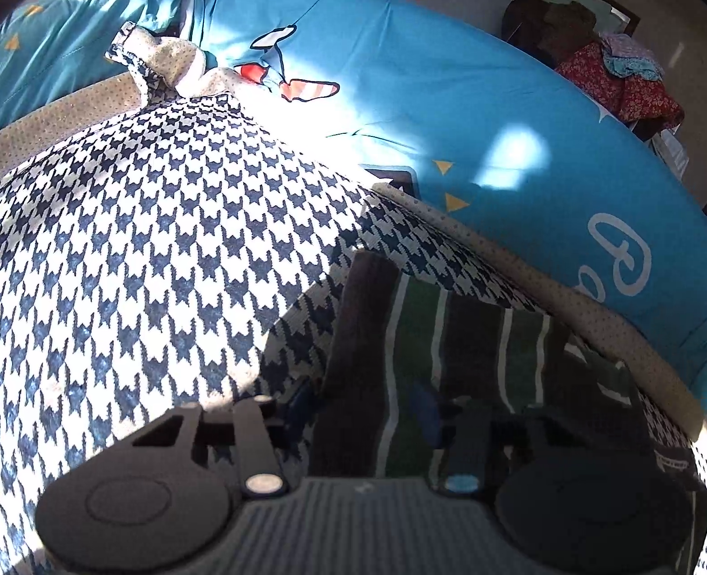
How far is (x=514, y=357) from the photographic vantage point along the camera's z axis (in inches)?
8.03

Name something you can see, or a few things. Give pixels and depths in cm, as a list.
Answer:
- blue-and-white checked blanket (153,248): 18.3 cm

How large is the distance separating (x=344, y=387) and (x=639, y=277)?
28.2 cm

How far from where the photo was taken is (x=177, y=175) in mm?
226

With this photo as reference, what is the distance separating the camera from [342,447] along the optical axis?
0.480 ft

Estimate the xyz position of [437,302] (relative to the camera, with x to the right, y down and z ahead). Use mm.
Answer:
(57, 10, 221)

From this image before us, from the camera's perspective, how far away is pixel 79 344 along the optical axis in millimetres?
134

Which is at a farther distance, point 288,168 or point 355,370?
point 288,168

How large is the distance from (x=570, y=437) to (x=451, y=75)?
28.7cm

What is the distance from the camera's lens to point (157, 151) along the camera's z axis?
9.31 inches

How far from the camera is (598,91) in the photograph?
76.6cm

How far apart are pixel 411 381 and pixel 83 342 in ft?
0.606

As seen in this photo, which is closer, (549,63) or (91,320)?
(91,320)

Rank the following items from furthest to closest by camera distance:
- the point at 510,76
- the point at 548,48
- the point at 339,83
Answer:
the point at 548,48
the point at 339,83
the point at 510,76

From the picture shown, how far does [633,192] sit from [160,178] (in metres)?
0.397

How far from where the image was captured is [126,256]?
6.84 inches

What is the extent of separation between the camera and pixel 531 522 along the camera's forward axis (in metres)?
0.041

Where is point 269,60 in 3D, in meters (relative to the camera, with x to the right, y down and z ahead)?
(-0.094, -0.251, 0.300)
